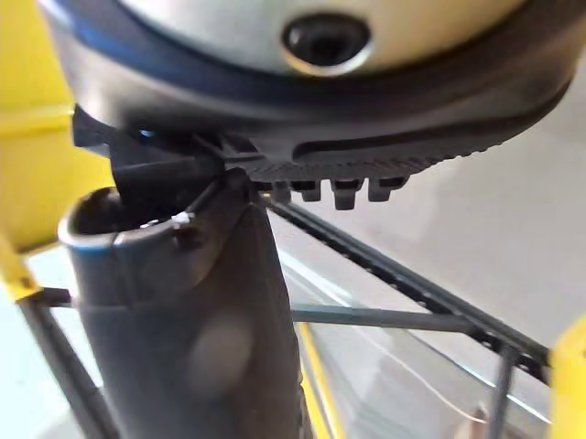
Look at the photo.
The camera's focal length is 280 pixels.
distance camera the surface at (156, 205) 6.6 cm
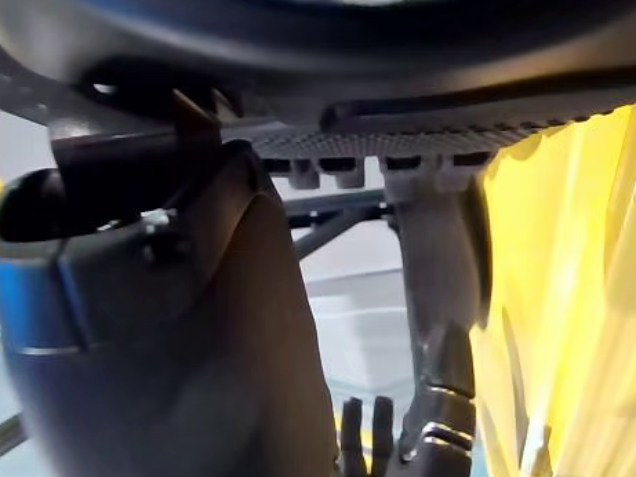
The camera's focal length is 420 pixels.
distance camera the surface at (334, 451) 9.5 cm
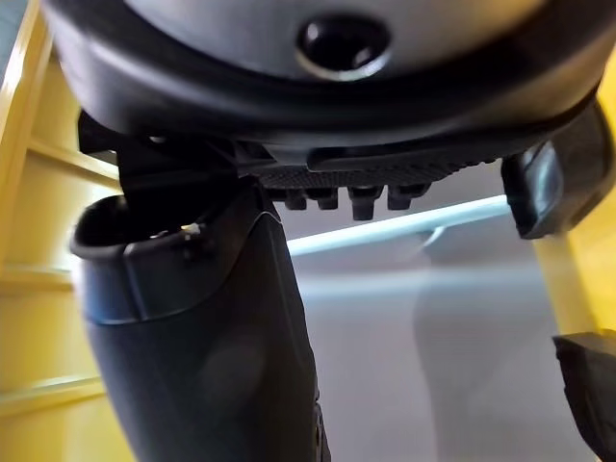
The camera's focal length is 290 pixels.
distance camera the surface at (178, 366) 5.7 cm
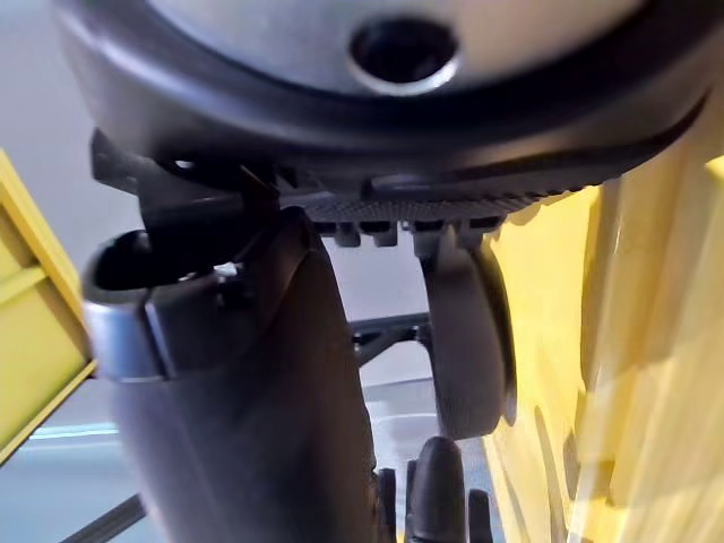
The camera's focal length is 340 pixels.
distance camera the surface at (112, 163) 6.5 cm
